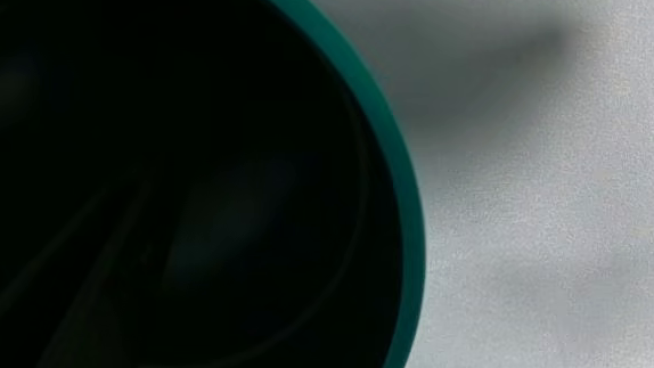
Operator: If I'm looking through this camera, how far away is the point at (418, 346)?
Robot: 20.0 cm
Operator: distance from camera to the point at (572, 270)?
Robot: 19.7 cm
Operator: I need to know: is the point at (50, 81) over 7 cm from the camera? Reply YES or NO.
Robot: YES
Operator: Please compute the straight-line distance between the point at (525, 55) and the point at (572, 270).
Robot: 6.0 cm
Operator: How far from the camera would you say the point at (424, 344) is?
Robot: 20.0 cm
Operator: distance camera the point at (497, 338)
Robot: 20.0 cm
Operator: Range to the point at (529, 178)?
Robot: 19.0 cm
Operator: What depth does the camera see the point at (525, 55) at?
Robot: 18.3 cm
